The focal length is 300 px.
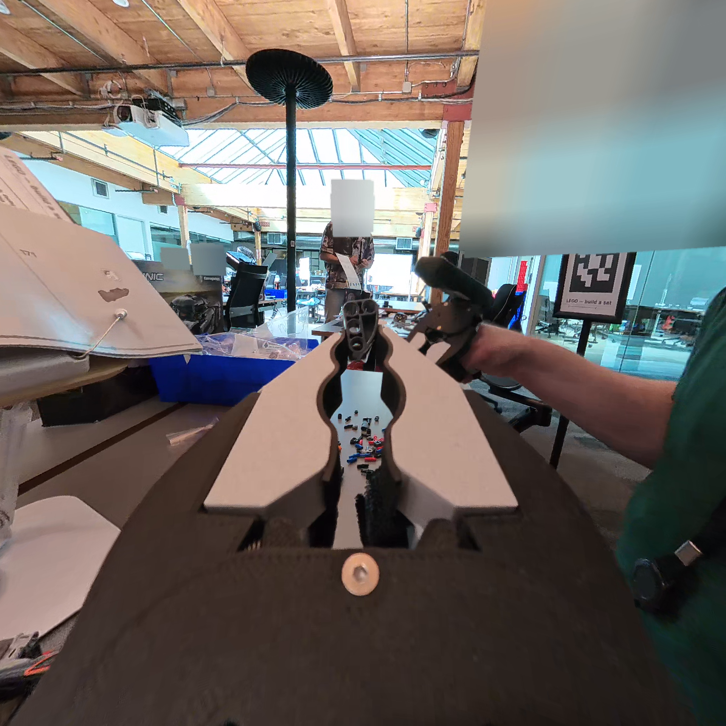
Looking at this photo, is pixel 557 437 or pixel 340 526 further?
pixel 557 437

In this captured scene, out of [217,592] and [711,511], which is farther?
[711,511]

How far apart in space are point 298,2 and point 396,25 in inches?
37.85

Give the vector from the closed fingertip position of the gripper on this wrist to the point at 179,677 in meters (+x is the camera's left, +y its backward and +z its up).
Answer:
(0.024, 0.112, -0.056)

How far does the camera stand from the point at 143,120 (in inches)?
140.17

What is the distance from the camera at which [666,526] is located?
247mm

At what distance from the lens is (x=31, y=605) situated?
222 millimetres

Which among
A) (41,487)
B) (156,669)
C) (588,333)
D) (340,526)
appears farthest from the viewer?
(588,333)

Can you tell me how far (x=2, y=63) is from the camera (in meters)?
3.889

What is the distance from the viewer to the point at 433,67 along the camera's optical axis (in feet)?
11.627

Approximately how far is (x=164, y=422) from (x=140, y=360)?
0.471 feet

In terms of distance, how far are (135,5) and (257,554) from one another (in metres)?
5.109

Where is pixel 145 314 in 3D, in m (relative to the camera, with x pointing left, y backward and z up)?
(0.250, -0.350, 0.055)

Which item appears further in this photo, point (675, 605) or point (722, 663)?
point (675, 605)

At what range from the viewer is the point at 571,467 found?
181.6 cm

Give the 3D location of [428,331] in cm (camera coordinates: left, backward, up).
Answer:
(-8.8, -41.2, 4.2)

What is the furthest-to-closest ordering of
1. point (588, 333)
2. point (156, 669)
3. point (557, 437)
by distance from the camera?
point (557, 437) → point (588, 333) → point (156, 669)

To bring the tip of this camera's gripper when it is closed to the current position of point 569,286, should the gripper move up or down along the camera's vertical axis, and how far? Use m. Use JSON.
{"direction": "up", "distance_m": 0.253}

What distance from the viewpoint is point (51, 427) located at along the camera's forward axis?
0.473 metres

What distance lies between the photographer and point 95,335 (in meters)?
0.271

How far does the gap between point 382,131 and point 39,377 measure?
239.82 inches

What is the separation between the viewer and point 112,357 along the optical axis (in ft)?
0.897

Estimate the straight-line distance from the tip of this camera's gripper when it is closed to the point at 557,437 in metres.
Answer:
1.267

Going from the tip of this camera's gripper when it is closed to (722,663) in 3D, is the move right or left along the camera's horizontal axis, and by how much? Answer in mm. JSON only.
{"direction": "right", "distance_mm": 210}

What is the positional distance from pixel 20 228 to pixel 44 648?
1.137 ft

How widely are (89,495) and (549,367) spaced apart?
563 mm

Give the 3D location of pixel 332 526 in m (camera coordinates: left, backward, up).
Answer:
(0.030, -0.309, -0.166)
